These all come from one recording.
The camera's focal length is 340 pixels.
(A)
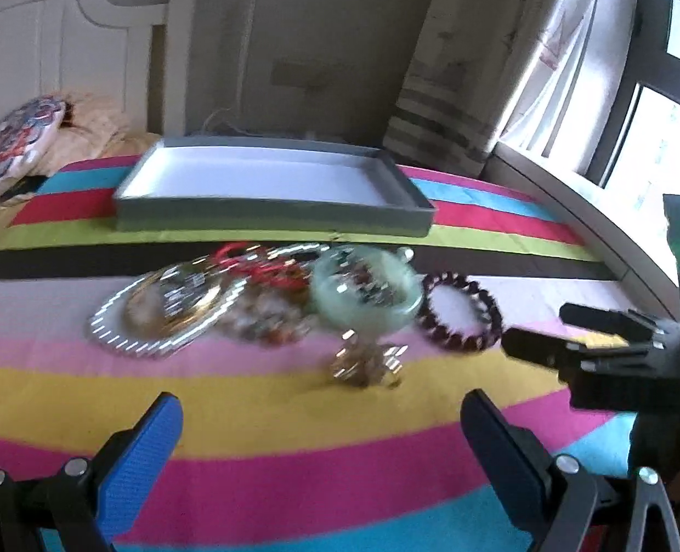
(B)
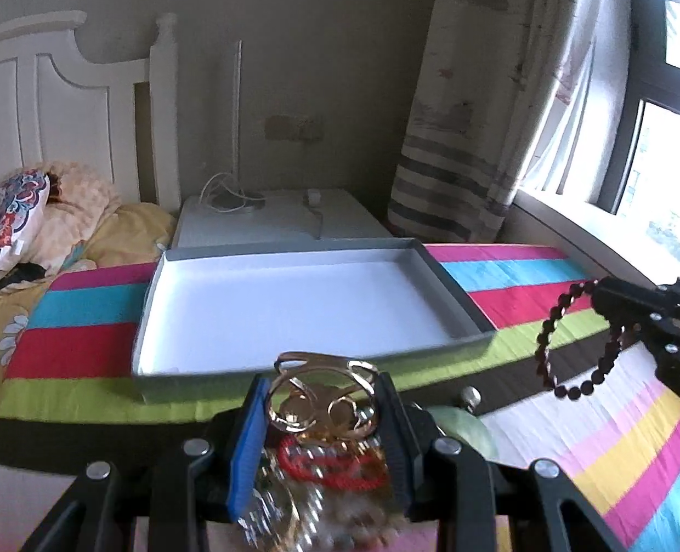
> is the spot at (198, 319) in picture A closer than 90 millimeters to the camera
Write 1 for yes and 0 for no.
0
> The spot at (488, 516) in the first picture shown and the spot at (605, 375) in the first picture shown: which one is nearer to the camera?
the spot at (605, 375) in the first picture shown
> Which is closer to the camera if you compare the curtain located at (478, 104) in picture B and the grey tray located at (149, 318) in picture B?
the grey tray
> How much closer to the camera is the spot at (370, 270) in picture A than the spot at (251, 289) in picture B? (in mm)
95 millimeters
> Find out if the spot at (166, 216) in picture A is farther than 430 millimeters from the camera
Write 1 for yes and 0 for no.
0
